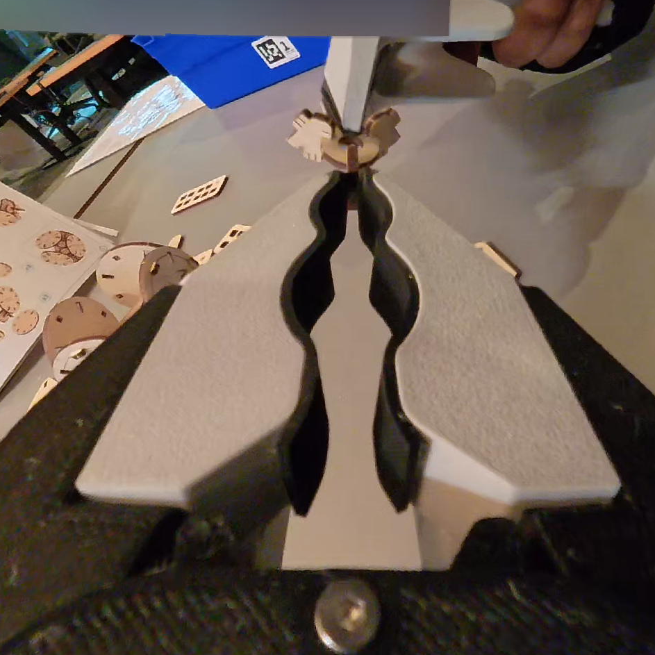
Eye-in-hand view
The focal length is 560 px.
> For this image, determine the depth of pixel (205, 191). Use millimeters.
roughly 445 mm
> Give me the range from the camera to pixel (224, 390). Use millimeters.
roughly 80 mm
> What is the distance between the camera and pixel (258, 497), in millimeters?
roughly 73 mm
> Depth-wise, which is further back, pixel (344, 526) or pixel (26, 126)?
pixel (26, 126)
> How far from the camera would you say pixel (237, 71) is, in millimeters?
roughly 516 mm
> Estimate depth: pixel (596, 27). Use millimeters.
roughly 216 mm
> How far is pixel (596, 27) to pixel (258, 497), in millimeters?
roughly 241 mm
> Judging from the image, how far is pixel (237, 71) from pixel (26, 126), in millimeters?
roughly 4682 mm
